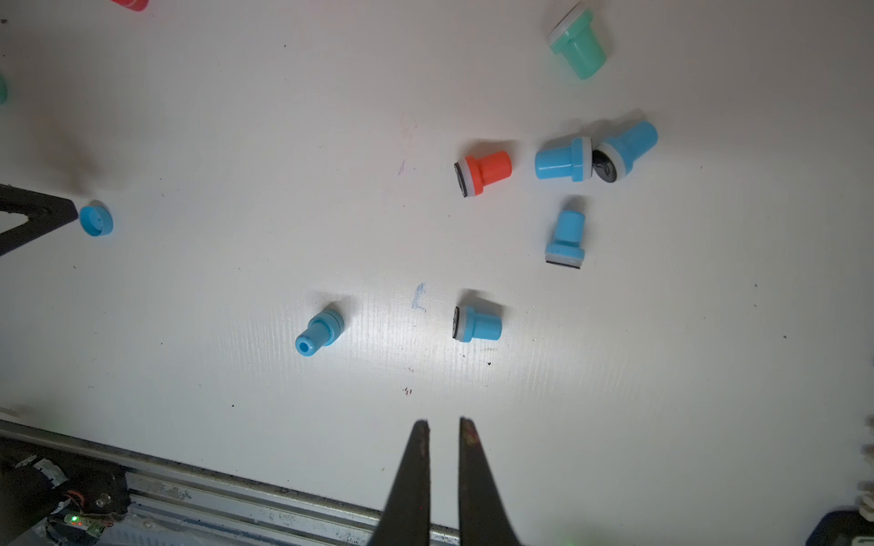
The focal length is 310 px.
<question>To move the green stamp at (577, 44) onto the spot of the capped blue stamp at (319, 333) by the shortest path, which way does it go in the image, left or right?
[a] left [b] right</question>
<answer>[a]</answer>
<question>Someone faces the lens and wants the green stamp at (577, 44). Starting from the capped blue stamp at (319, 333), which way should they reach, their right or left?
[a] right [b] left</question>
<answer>[b]</answer>
